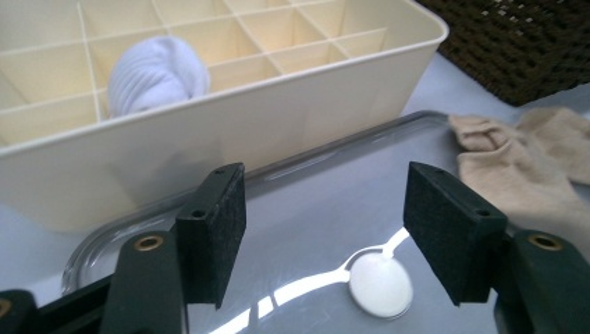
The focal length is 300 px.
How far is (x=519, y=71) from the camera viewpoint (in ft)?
0.876

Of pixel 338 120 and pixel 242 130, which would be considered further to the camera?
pixel 338 120

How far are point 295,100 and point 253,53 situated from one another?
3.43 inches

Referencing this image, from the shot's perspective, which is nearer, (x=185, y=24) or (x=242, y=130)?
(x=242, y=130)

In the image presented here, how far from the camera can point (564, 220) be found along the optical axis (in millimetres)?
192

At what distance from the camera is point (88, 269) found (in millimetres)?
165

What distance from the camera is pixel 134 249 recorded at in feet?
0.202

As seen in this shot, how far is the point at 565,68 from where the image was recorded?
0.268m

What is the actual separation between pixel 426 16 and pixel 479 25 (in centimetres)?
10.5

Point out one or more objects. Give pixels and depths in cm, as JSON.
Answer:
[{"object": "small white disc", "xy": [380, 285], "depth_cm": 16.5}, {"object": "white rolled sock", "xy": [157, 75], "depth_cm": 17.2}, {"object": "glossy metal tray", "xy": [313, 209], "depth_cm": 20.0}]

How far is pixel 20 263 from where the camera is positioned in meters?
0.166

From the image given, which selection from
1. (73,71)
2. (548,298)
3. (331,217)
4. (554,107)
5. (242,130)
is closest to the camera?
(548,298)

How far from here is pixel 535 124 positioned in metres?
0.257

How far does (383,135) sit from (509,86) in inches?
5.49

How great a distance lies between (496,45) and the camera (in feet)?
0.912

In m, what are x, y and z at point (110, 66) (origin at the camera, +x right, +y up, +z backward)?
(-0.143, 0.078, -0.232)

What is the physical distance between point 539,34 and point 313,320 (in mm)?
283

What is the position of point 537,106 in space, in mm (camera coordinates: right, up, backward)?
(232, 58, -287)
